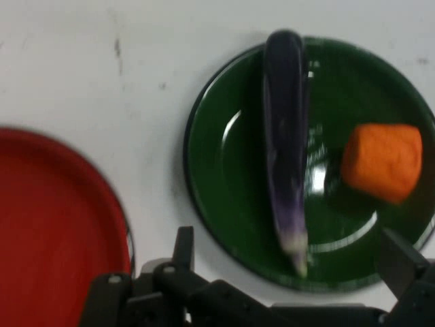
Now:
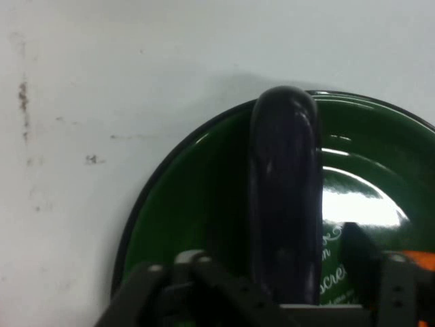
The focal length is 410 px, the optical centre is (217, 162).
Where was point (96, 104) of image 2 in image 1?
[163, 52]
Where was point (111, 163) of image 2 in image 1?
[173, 88]
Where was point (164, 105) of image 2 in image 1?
[205, 52]
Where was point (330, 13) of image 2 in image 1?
out of view
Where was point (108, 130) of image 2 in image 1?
[171, 68]
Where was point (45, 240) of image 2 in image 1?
[135, 134]
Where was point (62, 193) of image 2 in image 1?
[144, 106]
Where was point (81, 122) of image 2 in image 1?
[154, 64]
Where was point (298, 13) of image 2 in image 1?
out of view
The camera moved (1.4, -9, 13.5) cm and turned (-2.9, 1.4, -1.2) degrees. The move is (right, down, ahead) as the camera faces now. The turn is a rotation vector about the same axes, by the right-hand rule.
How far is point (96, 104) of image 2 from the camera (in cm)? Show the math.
Match in image 1: (163, 52)
Lens distortion: small
Corrected for the turn = (163, 52) rotated by (2.9, -1.4, 1.2) degrees = (154, 28)
Parallax in y = 28 - 104 = -76 px
Pixels from centre = 28 - 162 = -134 px
Depth = (focal length × move down - pixels from centre × move ahead) / parallax = (410 × (-9) - (-134) × 13.5) / (-76) = (-3690 - (-1809)) / (-76) = -1881 / (-76) = 24.8 cm
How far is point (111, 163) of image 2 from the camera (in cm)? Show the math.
Match in image 1: (173, 88)
Lens distortion: small
Corrected for the turn = (173, 88) rotated by (2.9, -1.4, 1.2) degrees = (164, 65)
Parallax in y = 65 - 163 = -98 px
Pixels from centre = 65 - 162 = -97 px
Depth = (focal length × move down - pixels from centre × move ahead) / parallax = (410 × (-9) - (-97) × 13.5) / (-98) = (-3690 - (-1309.5)) / (-98) = -2380.5 / (-98) = 24.3 cm
